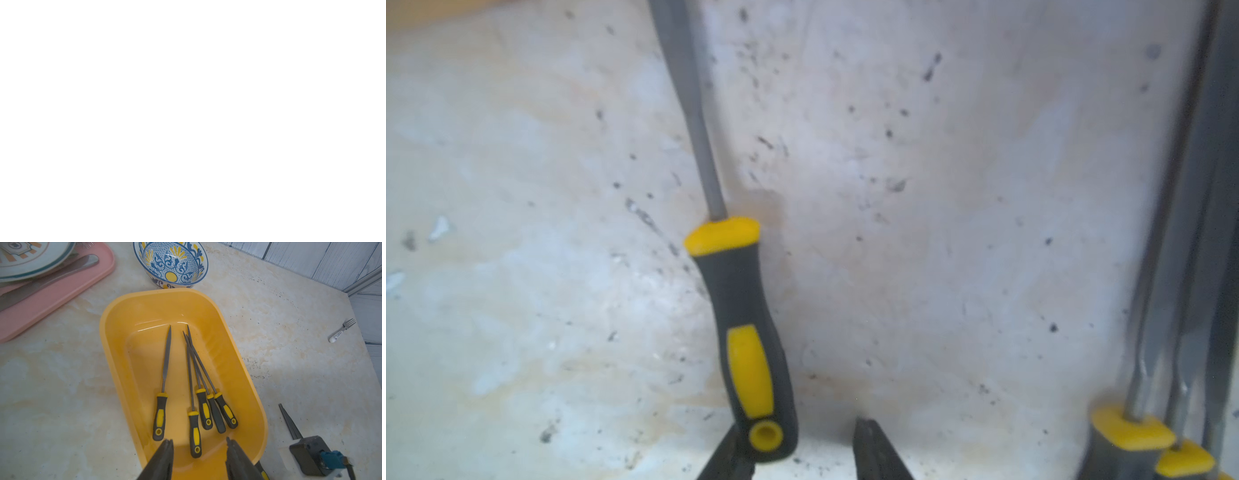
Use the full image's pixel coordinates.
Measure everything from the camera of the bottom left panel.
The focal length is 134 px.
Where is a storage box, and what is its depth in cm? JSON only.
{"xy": [120, 348], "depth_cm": 19.5}
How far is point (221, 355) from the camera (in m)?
0.222
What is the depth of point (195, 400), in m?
0.224
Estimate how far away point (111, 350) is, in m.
0.152
